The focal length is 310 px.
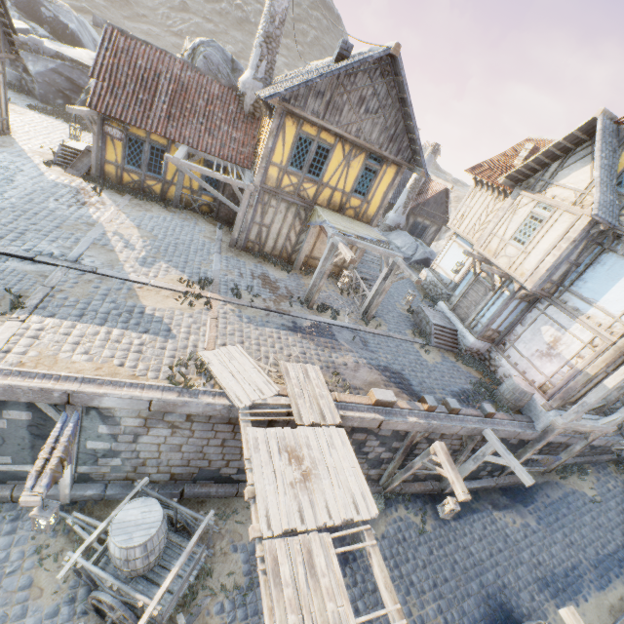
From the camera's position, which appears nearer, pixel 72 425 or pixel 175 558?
pixel 72 425

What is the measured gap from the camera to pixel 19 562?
6.26m

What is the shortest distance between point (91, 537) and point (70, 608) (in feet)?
5.53

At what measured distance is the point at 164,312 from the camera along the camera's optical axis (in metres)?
8.89

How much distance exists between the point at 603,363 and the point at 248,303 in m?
12.1

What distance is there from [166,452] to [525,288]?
45.9ft

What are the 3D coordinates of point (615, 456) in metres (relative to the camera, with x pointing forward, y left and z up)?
(15.20, -14.80, -7.06)

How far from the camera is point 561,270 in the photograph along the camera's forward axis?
38.6ft

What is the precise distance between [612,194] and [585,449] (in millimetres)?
11165

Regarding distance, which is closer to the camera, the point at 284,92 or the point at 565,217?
the point at 284,92

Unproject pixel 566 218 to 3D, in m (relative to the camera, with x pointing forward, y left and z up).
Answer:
(11.47, -9.37, 3.42)

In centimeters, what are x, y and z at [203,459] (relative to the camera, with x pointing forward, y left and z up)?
(804, 280, -381)

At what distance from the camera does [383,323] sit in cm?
1398

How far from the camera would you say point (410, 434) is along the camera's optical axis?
9.76m

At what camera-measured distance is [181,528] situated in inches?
305

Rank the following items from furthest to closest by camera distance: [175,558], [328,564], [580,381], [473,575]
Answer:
[580,381], [473,575], [175,558], [328,564]

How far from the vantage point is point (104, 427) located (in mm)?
6855

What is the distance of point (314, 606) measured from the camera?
15.2 feet

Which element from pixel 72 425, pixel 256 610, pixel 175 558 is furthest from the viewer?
pixel 256 610

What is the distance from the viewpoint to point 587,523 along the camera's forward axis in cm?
1234

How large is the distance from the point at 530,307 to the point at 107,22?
2096cm

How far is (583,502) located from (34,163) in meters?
27.1

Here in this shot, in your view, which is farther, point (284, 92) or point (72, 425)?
point (284, 92)
